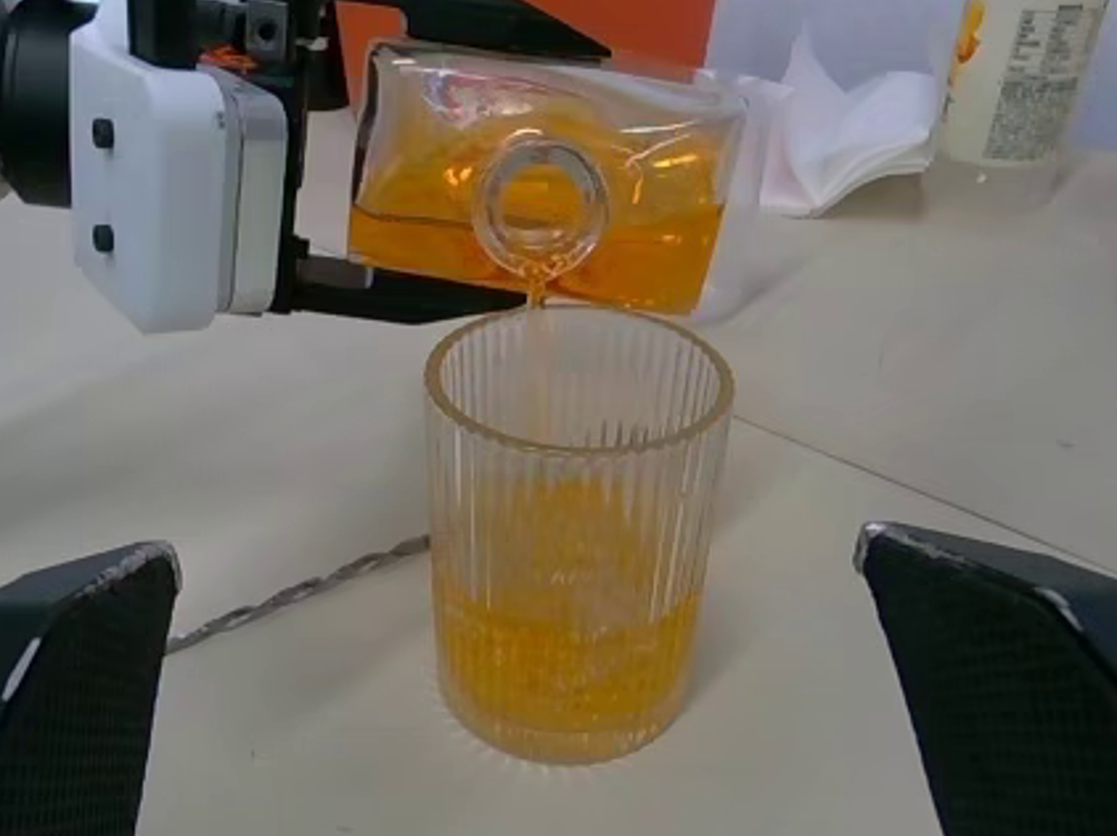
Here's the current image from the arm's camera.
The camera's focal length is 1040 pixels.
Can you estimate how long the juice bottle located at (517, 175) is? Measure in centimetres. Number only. 8.7
